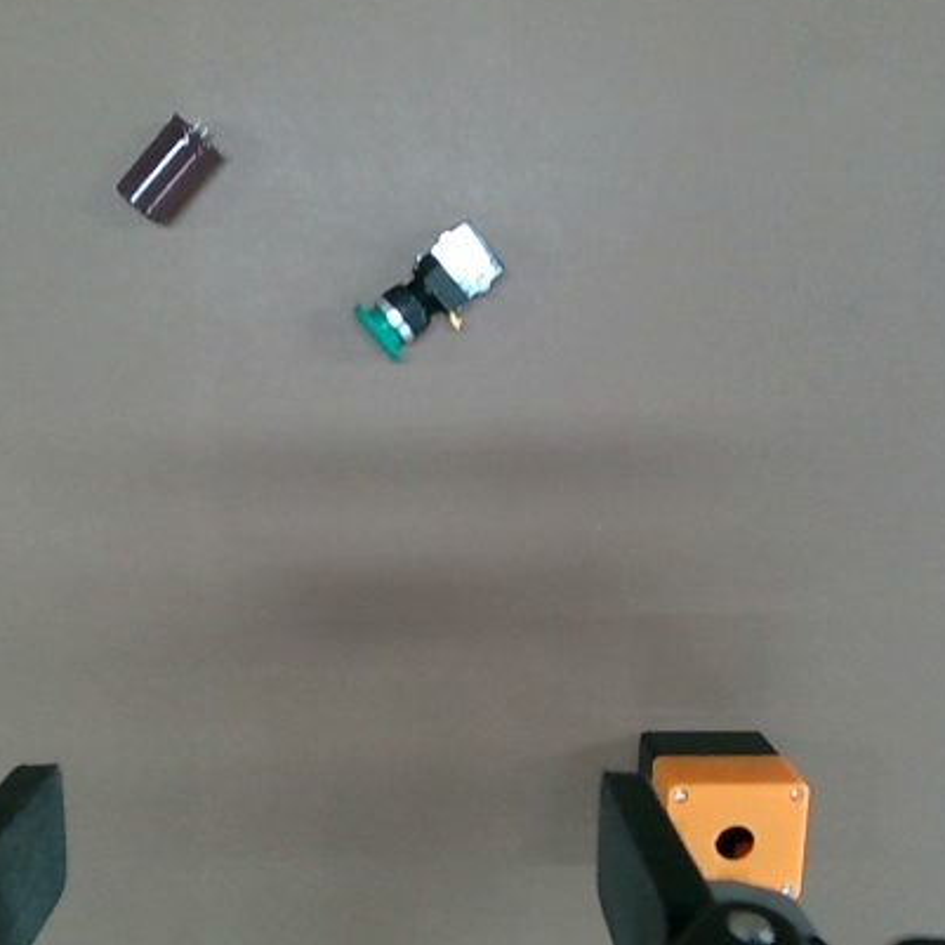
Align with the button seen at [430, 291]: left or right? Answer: Right, judging by the image.
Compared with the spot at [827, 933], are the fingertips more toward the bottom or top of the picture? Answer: The fingertips are closer to the top edge than the spot at [827, 933].
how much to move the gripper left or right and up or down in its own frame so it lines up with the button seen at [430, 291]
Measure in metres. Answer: You'd move 0.030 metres right and 0.110 metres up.
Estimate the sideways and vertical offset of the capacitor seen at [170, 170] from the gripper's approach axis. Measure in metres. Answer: It's 0.105 metres left and 0.173 metres up.
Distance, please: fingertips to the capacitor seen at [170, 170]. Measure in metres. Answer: Looks like 0.390 metres.
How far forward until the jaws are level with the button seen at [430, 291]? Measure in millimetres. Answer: Roughly 335 millimetres.
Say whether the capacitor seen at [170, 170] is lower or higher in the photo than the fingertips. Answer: The capacitor seen at [170, 170] is higher in the photo.
